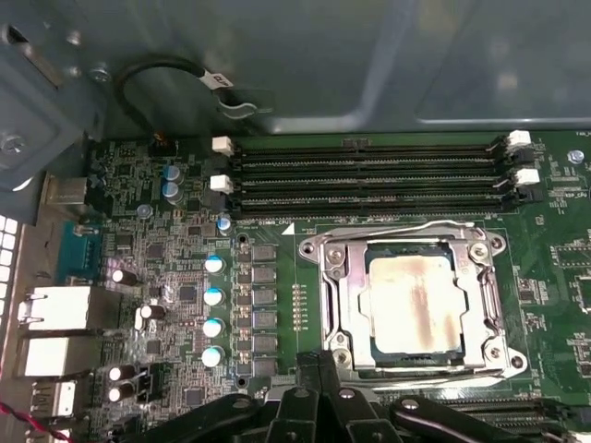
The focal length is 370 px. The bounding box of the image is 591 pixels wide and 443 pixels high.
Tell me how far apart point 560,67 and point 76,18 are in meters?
0.187

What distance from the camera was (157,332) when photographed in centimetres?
16.9

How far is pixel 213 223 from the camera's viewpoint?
18.2 centimetres

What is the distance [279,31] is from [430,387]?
160 millimetres

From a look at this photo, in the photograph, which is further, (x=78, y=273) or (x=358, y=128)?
(x=358, y=128)

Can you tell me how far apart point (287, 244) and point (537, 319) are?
0.124 metres

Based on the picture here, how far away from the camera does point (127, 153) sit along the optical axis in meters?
0.194

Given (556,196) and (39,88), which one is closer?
(39,88)

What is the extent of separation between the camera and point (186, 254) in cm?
17.9

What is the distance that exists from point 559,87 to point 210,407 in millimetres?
195

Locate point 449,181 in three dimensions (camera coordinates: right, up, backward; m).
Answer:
(0.080, 0.023, -0.188)

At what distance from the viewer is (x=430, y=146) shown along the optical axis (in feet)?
0.633

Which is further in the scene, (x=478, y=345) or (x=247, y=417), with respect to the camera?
(x=478, y=345)

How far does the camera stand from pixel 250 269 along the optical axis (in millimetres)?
177

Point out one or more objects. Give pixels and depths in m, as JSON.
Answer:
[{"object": "cpu", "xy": [415, 305], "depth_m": 0.166}, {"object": "green motherboard", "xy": [278, 204], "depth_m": 0.184}]

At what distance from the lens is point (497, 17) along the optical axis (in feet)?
0.417

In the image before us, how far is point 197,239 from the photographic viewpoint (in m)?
0.181

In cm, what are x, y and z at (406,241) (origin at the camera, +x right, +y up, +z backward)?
(5.4, -0.8, -17.6)
